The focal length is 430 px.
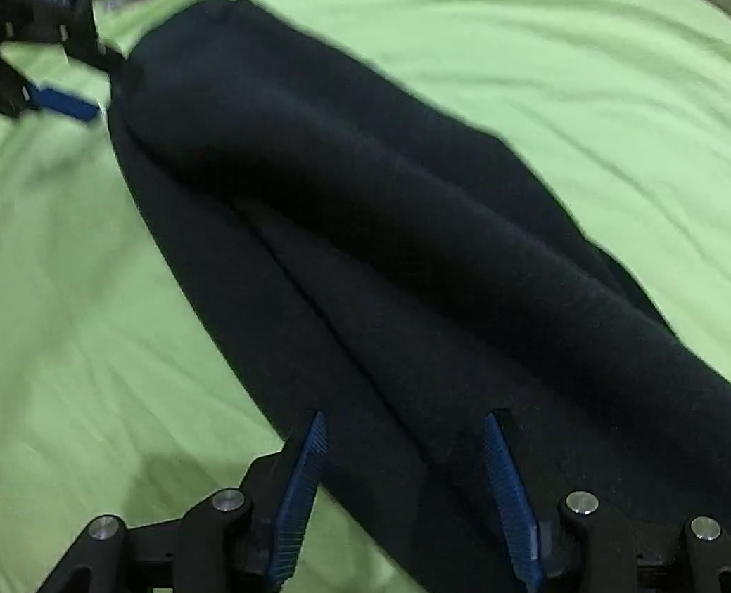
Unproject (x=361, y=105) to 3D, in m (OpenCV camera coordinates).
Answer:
(-0.003, -0.088, 0.186)

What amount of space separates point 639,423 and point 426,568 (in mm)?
80

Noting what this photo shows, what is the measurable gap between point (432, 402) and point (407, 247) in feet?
0.16

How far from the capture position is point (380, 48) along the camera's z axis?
0.22m

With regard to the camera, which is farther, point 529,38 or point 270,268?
point 529,38

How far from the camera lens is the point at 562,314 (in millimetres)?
121

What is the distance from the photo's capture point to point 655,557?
0.183ft

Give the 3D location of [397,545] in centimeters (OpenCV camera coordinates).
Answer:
(0.8, 7.5, 11.5)

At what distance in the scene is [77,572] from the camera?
0.05 meters

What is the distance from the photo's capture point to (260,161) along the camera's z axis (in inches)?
6.19

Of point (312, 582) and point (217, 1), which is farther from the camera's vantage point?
point (217, 1)

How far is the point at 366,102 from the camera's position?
0.19m

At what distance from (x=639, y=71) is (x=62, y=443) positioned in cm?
36.3

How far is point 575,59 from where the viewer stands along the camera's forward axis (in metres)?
0.21

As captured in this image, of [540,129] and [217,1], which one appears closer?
[540,129]

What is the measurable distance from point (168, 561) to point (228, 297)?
106 millimetres

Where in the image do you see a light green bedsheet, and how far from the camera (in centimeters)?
[653, 90], 19.7 centimeters

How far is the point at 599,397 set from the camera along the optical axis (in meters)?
0.12
